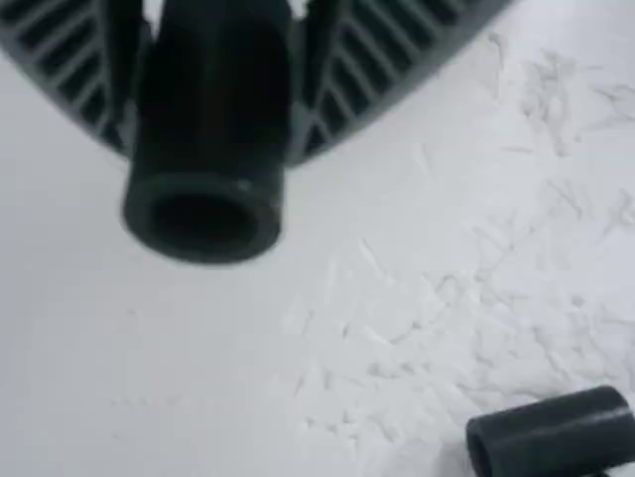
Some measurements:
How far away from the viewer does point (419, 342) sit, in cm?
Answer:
25.1
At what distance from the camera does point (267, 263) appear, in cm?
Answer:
23.7
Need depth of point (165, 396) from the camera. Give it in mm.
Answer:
260
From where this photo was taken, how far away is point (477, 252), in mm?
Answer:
235
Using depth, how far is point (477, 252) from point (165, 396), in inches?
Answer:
7.6
